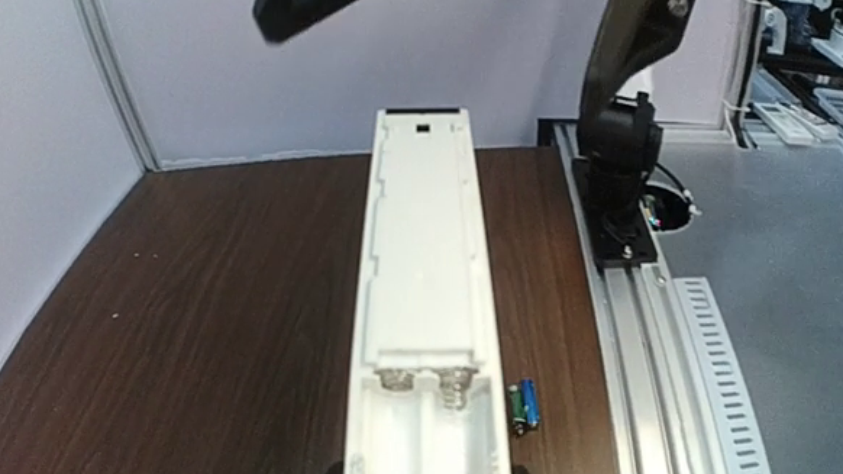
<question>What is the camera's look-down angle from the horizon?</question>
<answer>about 40 degrees</answer>
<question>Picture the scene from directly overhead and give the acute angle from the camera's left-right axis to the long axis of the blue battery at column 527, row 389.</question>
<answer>about 88 degrees</answer>
